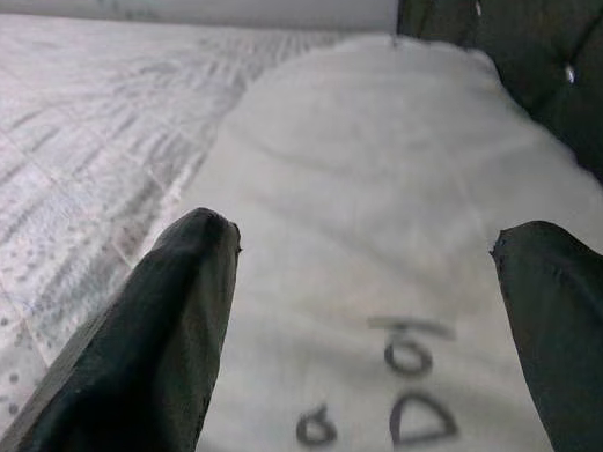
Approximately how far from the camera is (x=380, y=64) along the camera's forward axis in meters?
0.45

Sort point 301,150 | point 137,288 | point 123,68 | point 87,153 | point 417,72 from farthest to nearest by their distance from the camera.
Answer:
point 123,68 > point 87,153 > point 417,72 > point 301,150 > point 137,288

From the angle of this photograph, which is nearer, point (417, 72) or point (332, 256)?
point (332, 256)

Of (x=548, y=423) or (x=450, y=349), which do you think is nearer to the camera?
(x=548, y=423)

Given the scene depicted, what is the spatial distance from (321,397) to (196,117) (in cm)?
65.1

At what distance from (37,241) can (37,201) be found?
8.3 cm

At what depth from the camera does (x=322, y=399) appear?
7.56 inches

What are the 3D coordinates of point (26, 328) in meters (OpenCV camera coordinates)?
(-0.213, 0.080, 0.381)

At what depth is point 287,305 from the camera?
216 millimetres

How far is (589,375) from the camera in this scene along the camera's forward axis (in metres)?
0.07

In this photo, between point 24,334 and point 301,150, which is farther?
point 24,334

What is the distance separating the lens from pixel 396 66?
44.5cm

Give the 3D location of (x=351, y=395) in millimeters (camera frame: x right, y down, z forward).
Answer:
(20, 68, 190)

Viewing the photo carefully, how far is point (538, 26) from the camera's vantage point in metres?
0.46

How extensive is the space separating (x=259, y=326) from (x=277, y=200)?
0.08 metres

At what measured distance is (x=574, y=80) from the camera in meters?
0.39

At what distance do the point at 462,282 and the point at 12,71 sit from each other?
3.322 ft

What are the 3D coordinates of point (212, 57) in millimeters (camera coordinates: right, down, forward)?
(-200, -381, 1069)

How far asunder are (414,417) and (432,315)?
0.04 meters

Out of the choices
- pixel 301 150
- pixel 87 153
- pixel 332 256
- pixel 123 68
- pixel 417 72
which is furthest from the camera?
pixel 123 68

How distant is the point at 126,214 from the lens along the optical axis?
20.70 inches

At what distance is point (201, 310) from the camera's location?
0.08 metres

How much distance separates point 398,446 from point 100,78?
3.050 ft
